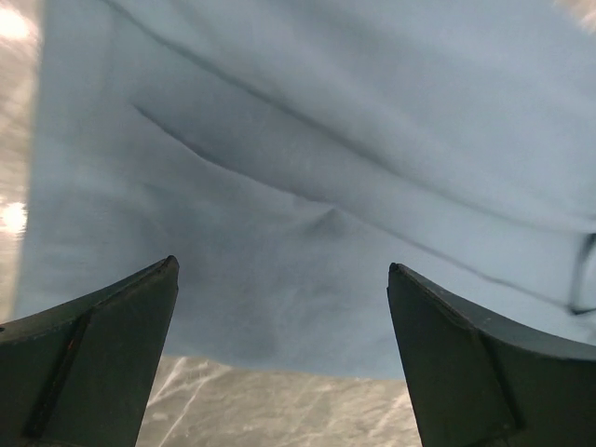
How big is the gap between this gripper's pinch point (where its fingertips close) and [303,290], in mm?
79

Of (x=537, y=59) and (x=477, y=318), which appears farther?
(x=537, y=59)

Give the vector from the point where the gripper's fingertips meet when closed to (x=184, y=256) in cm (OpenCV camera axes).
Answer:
(-5.3, -0.2, 4.3)

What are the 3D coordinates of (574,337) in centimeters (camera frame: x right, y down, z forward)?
(27.4, 11.0, 35.6)

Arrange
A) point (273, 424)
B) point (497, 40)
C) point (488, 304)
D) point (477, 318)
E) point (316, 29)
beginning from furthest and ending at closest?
point (488, 304) → point (273, 424) → point (497, 40) → point (316, 29) → point (477, 318)

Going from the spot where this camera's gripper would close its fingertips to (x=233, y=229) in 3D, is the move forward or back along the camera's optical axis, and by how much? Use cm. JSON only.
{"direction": "forward", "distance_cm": 4.8}

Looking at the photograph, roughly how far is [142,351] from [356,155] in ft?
0.490

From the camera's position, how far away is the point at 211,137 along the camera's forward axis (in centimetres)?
17.9

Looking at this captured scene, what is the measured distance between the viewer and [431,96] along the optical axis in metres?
0.216

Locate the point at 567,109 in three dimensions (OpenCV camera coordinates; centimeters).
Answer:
(19.5, -8.4, 25.9)

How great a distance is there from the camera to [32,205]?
0.160 meters

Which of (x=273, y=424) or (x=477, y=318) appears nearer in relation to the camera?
(x=477, y=318)

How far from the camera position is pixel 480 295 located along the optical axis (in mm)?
286

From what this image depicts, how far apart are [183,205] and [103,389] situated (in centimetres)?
10.5

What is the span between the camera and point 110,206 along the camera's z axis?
0.563 feet

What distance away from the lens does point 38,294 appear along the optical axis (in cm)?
17.2

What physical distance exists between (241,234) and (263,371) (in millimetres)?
95

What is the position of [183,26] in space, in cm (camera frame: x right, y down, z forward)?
(-5.0, -8.8, 16.0)

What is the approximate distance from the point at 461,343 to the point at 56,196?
17.1 centimetres

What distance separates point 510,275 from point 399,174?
0.148 meters

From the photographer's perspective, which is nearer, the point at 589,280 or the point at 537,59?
the point at 537,59

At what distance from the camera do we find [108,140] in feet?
0.535

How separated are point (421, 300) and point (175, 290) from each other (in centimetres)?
9.4

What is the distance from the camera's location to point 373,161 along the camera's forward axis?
0.215 metres

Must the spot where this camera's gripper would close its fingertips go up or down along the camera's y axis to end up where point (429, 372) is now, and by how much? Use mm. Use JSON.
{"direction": "down", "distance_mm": 23}

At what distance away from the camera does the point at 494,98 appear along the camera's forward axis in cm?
23.3

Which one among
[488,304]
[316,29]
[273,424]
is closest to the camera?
[316,29]
